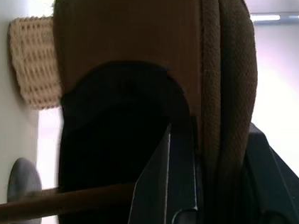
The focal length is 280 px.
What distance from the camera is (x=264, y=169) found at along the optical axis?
61 mm

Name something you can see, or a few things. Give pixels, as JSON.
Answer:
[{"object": "rod", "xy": [47, 207]}]

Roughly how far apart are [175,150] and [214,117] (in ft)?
0.04

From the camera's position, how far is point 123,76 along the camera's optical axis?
124 millimetres

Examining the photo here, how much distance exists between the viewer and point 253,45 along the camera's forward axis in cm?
7.0

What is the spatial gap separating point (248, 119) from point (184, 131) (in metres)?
0.02

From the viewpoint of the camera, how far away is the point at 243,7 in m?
0.07

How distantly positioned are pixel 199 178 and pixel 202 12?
0.04 m

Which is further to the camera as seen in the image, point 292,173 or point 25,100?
point 25,100

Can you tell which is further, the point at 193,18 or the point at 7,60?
the point at 7,60

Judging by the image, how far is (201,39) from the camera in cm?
7.2

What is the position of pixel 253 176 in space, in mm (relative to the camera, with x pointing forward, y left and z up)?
(61, -23, -14)

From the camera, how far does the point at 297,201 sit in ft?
0.20

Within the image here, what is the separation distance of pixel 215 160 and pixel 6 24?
0.60 m

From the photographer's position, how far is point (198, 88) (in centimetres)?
7.4

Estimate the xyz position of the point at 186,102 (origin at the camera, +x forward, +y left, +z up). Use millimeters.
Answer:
(87, -12, 3)

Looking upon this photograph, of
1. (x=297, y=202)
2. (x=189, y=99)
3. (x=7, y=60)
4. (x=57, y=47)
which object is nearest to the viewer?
(x=297, y=202)

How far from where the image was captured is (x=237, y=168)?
6.6 cm
